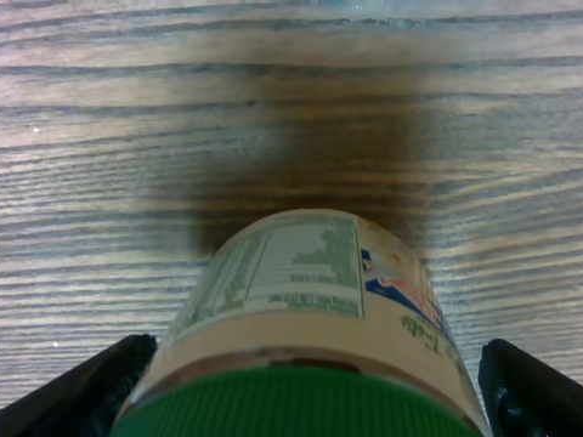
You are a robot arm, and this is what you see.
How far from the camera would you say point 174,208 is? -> ~113 millimetres
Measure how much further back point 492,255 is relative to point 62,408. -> ~41 millimetres
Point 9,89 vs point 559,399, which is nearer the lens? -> point 559,399
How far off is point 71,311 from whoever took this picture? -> ~130 millimetres
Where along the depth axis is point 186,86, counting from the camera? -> ~100 millimetres
